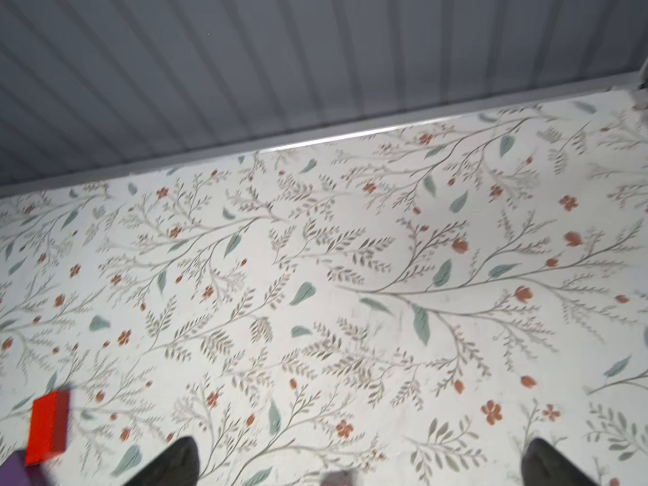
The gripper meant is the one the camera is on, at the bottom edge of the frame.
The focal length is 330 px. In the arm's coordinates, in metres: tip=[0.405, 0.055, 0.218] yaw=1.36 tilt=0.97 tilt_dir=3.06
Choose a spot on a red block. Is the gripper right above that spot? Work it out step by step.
Red block: at (51, 407)
Spot straight below the gripper: (409, 457)
Offset right in the picture ≈ -0.369 m
Offset up in the picture ≈ 0.040 m
Picture right, in the arm's axes = (cos(yaw), sin(yaw)) = (cos(1.36), sin(1.36)) = (0.209, 0.978)
Picture up, in the arm's axes = (-sin(yaw), cos(yaw)) = (-0.978, 0.209)
Move = offset right · picture right + offset up · picture up = -0.369 · (0.209, 0.978) + 0.040 · (-0.978, 0.209) = (-0.116, -0.353) m
Target = tip + move = (0.405, 0.055) + (-0.116, -0.353) = (0.289, -0.298) m
Distance to move = √((-0.116)² + (-0.353)²) = 0.372 m
Lined up (within 0.02 m)? 0.372 ≥ 0.02, so no
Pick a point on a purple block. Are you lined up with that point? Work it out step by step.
Purple block: at (22, 483)
Spot straight below the gripper: (409, 457)
Offset right in the picture ≈ -0.371 m
Offset up in the picture ≈ -0.024 m
Picture right, in the arm's axes = (cos(yaw), sin(yaw)) = (cos(1.36), sin(1.36)) = (0.209, 0.978)
Picture up, in the arm's axes = (-sin(yaw), cos(yaw)) = (-0.978, 0.209)
Move = offset right · picture right + offset up · picture up = -0.371 · (0.209, 0.978) + (-0.024) · (-0.978, 0.209) = (-0.054, -0.368) m
Target = tip + move = (0.405, 0.055) + (-0.054, -0.368) = (0.351, -0.313) m
Distance to move = √((-0.054)² + (-0.368)²) = 0.372 m
Lined up (within 0.02 m)? 0.372 ≥ 0.02, so no
